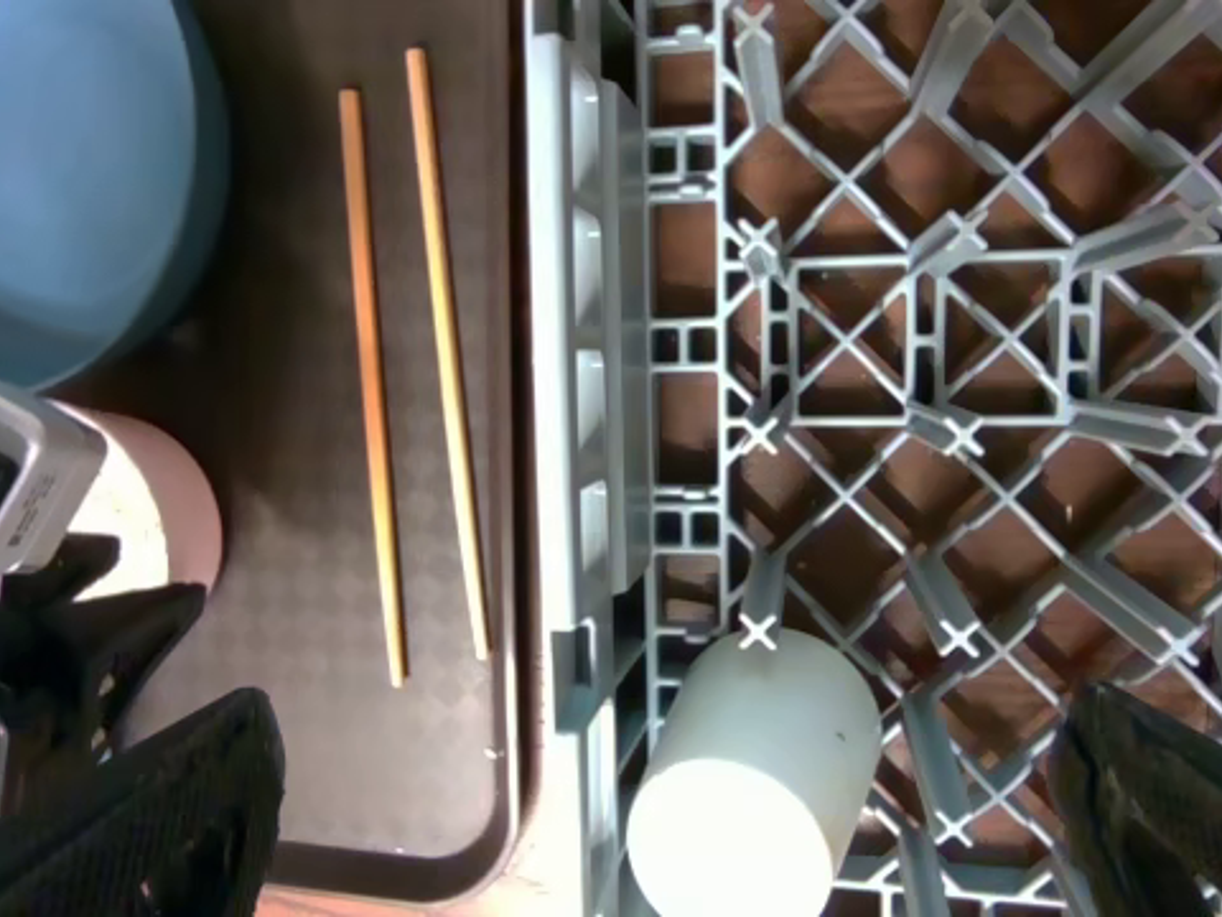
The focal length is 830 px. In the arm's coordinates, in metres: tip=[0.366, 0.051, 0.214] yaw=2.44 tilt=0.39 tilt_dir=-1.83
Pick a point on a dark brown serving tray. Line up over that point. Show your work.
Dark brown serving tray: pixel (403, 775)
Where the gripper would land: (759, 503)
Offset right in the image ≈ -0.150 m
Offset up in the image ≈ -0.122 m
Image right, in the arm's axes = (cos(yaw), sin(yaw)) = (cos(2.44), sin(2.44)) = (-0.764, 0.645)
Image up, in the arm's axes = (-sin(yaw), cos(yaw)) = (-0.645, -0.764)
Move = offset right × image right + offset up × image up = -0.150 × (-0.764, 0.645) + (-0.122) × (-0.645, -0.764) = (0.193, -0.004) m
New position = tip + move = (0.366, 0.051) + (0.193, -0.004) = (0.559, 0.047) m
Distance to move = √(0.193² + (-0.004)²) = 0.193 m
Lined up before the move (within 0.02 m)? 0.193 ≥ 0.02, so no
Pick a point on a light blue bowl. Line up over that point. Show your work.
Light blue bowl: pixel (36, 115)
Where the gripper would land: (759, 503)
Offset right in the image ≈ -0.305 m
Offset up in the image ≈ 0.159 m
Image right, in the arm's axes = (cos(yaw), sin(yaw)) = (cos(2.44), sin(2.44)) = (-0.764, 0.645)
Image up, in the arm's axes = (-sin(yaw), cos(yaw)) = (-0.645, -0.764)
Move = offset right × image right + offset up × image up = -0.305 × (-0.764, 0.645) + 0.159 × (-0.645, -0.764) = (0.130, -0.318) m
New position = tip + move = (0.366, 0.051) + (0.130, -0.318) = (0.496, -0.267) m
Distance to move = √(0.130² + (-0.318)²) = 0.344 m
Lined up before the move (within 0.02 m)? 0.344 ≥ 0.02, so no
